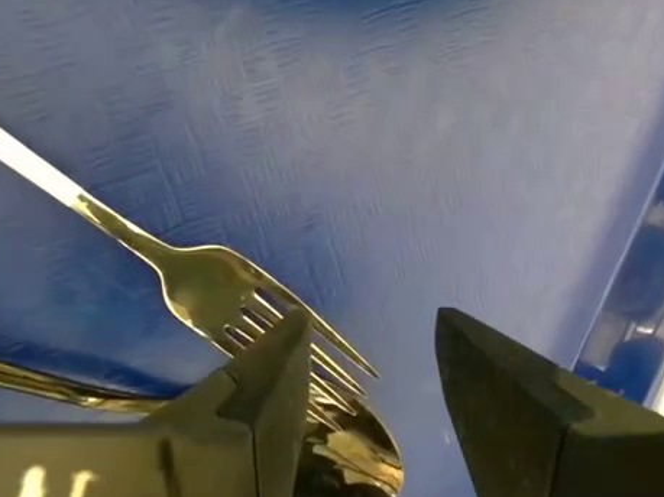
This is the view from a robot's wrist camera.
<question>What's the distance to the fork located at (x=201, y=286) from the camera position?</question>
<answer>11.5 cm</answer>
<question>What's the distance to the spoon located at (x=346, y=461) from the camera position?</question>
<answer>13.3 cm</answer>
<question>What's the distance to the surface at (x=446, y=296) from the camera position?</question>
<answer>14.4 cm</answer>
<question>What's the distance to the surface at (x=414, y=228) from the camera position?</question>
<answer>13.6 cm</answer>
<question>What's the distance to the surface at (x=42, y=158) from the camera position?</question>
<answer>9.7 cm</answer>
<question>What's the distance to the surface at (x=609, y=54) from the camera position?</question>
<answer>15.5 cm</answer>
